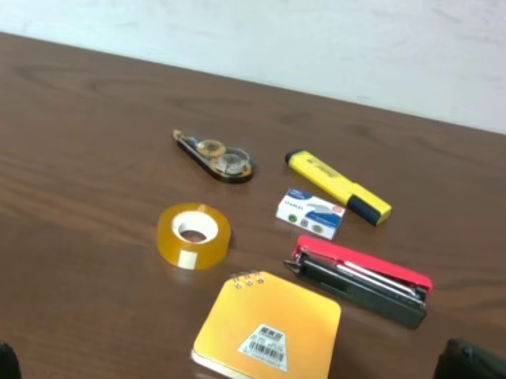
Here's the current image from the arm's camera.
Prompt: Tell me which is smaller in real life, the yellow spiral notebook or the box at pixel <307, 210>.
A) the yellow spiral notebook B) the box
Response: B

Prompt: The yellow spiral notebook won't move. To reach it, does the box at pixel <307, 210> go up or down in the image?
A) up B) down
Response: B

